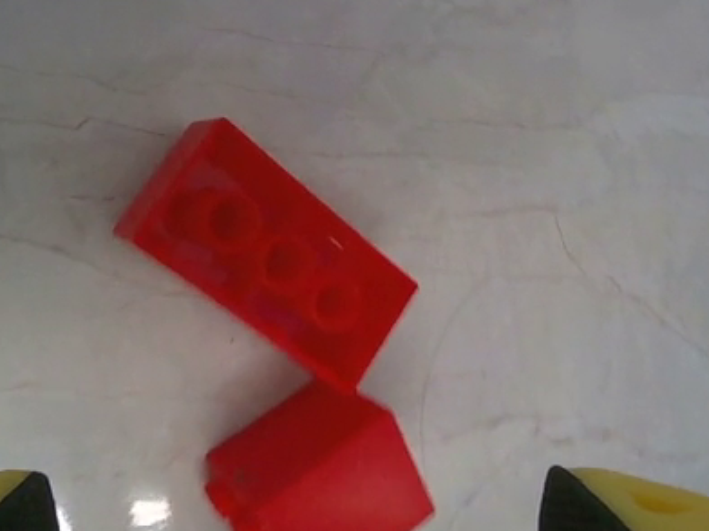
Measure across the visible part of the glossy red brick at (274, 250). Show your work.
Real size ~ 3.0 cm
Opposite edges: (231, 311), (314, 196)
Size in the image = sqrt((314 - 231)**2 + (311 - 196)**2) = 142 px
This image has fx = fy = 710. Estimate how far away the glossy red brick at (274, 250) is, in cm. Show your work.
Distance = focal length * real size / size in the image = 710 * 3.0 / 142 = 15.0 cm
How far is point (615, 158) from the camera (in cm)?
23.0
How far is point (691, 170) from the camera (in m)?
0.25
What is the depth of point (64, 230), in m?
0.15
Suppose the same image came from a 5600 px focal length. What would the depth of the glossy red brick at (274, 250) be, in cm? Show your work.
Distance = focal length * real size / size in the image = 5600 * 3.0 / 142 = 118.3 cm
